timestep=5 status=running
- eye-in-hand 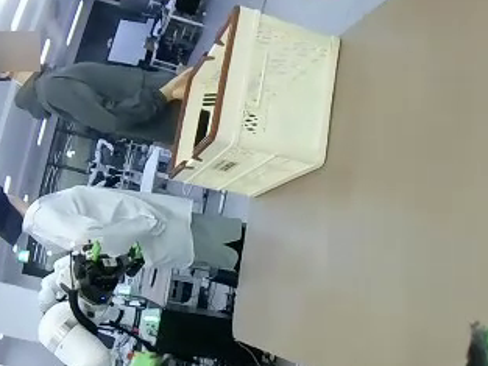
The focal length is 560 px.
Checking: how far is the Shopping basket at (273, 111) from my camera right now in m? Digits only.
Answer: 0.95
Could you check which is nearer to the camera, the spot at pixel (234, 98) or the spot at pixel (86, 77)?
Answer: spot at pixel (234, 98)
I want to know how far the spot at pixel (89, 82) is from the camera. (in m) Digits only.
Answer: 1.98
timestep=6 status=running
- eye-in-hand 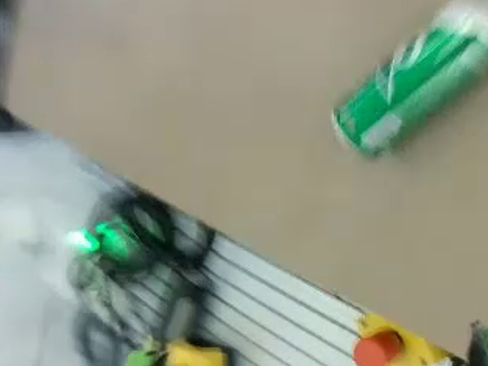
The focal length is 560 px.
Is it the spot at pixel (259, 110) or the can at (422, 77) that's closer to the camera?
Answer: can at (422, 77)
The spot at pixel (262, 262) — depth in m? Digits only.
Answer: 0.71
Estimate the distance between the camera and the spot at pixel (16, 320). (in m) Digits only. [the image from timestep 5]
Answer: 5.09
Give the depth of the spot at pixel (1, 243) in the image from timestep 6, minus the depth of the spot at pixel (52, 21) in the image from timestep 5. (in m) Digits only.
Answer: -4.48
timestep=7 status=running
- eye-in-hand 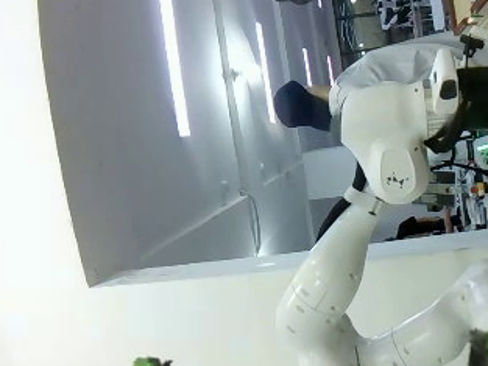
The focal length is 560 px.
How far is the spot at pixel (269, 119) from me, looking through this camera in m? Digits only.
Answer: 4.85
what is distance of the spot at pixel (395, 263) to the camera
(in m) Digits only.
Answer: 1.87
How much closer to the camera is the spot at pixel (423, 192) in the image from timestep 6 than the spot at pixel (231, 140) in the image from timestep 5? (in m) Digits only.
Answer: 0.51
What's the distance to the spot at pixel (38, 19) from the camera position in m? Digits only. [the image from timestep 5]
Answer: 4.97
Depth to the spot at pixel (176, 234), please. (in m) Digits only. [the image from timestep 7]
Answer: 3.03
